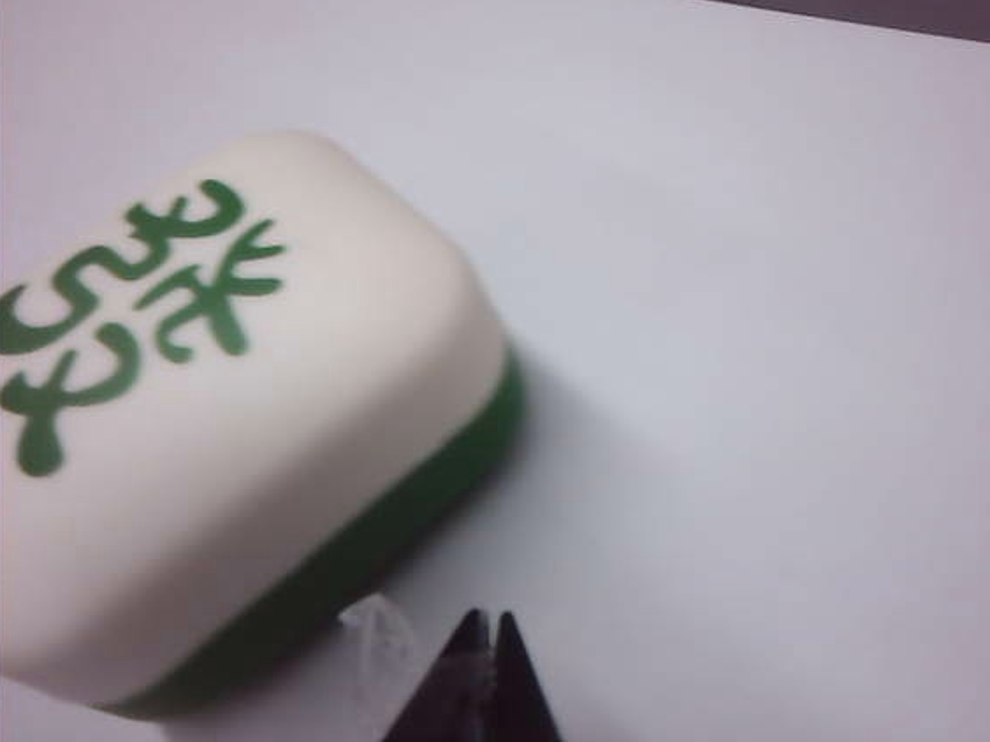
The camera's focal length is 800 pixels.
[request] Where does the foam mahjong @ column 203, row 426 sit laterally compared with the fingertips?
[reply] Left 5.0 centimetres
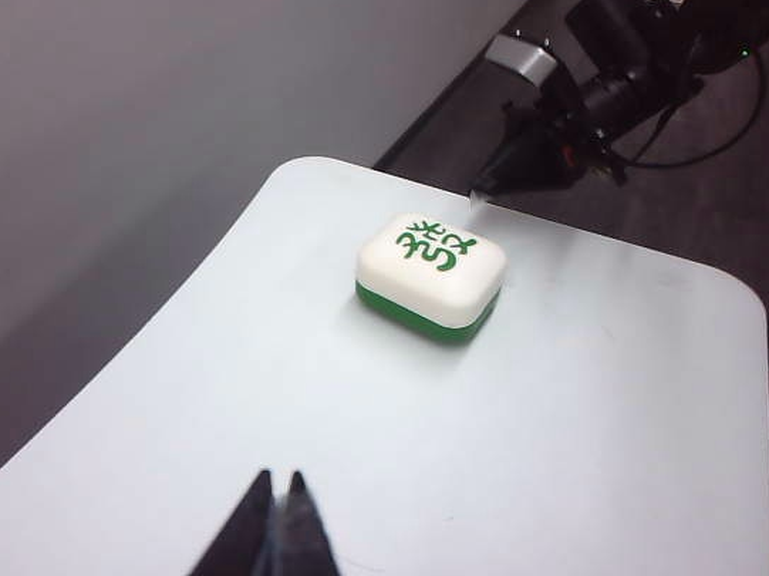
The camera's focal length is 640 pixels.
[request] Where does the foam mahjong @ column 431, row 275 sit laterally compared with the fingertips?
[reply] Right 7.2 centimetres
